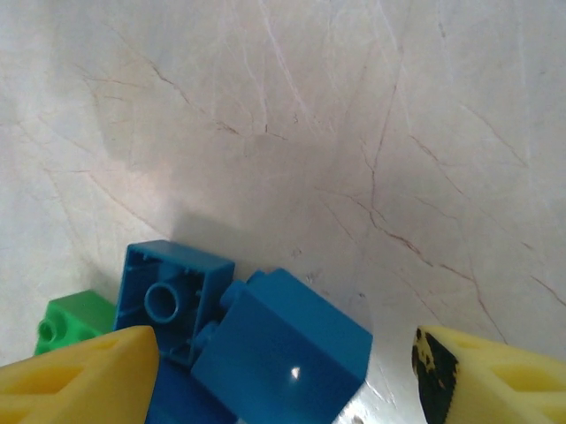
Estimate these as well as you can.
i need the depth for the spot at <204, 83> 12.9cm from the camera.
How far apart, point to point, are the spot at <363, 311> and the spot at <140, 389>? My estimate is 6.9cm.
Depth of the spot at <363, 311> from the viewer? Roughly 11.3cm.
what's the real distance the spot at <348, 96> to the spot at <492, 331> Just about 8.4cm.
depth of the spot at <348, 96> Somewhere near 11.3cm.
